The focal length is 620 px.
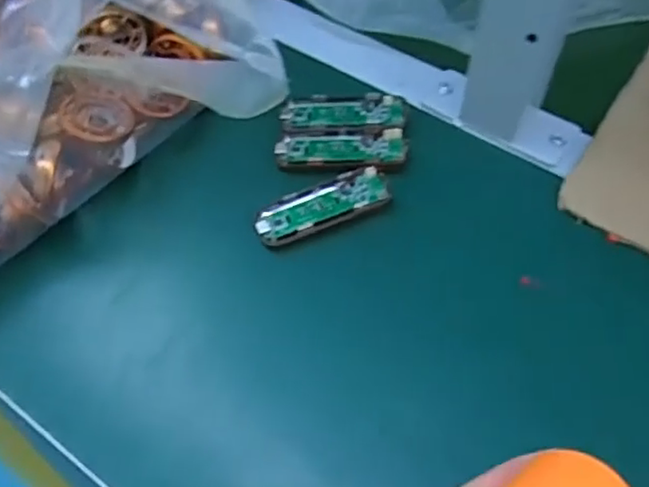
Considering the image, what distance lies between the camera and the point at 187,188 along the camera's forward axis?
41.9 centimetres

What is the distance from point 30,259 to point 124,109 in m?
0.109

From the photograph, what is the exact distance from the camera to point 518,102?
0.408 m

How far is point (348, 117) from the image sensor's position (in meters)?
0.409

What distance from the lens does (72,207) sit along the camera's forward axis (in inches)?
14.87

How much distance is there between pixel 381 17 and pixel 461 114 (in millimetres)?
98

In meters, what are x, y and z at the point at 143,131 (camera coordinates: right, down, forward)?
(-0.117, -0.072, 0.401)

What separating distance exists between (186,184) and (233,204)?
1.35 inches

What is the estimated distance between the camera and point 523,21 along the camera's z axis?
408 millimetres

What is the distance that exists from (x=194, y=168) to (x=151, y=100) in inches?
2.00

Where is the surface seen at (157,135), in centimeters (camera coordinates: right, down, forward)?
(-10.9, -7.0, 40.4)

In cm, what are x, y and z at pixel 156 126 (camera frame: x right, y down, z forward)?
(-10.9, -7.6, 40.3)

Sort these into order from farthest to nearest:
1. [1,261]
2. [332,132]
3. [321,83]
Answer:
[321,83], [332,132], [1,261]

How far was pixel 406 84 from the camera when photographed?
436mm

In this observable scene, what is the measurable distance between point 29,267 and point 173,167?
0.357 feet

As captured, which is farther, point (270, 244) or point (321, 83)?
point (321, 83)

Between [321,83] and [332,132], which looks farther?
[321,83]

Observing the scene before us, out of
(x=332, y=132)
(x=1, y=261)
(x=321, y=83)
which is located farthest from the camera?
(x=321, y=83)

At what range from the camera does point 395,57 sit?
17.44 inches

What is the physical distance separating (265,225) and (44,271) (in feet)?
0.482

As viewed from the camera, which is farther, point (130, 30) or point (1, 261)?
point (130, 30)

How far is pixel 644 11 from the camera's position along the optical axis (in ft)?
1.578

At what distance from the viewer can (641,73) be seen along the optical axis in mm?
437
